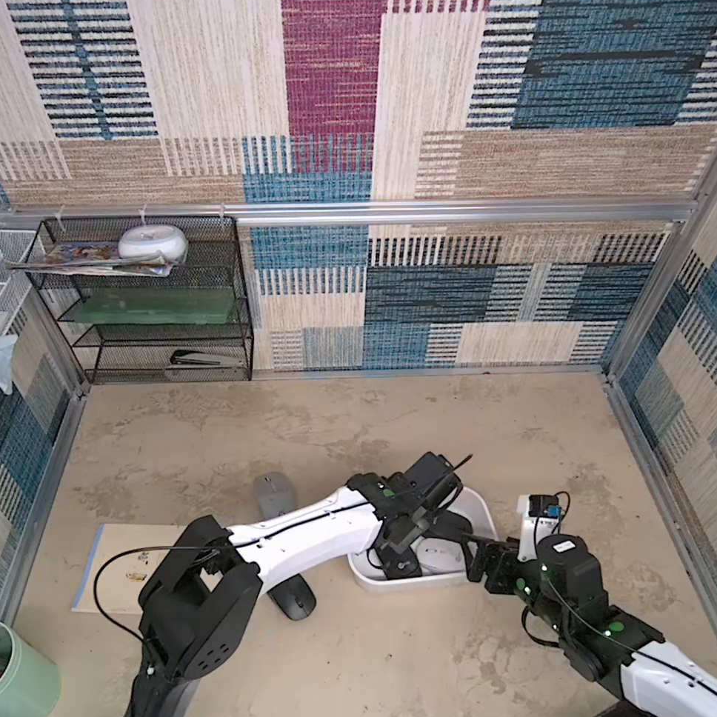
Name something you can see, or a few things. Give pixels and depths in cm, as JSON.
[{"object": "green board on shelf", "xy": [152, 306], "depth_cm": 98.6}, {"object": "black mesh shelf rack", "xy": [163, 297], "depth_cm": 109.2}]
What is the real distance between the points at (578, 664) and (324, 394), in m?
0.72
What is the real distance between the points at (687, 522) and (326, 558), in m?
0.80
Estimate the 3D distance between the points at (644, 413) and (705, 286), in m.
0.29
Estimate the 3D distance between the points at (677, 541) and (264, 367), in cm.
86.7
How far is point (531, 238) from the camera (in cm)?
102.9
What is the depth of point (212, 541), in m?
0.52
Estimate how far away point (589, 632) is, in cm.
63.5
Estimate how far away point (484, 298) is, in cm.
113.3
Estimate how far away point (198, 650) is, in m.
0.50
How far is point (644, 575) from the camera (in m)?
0.93
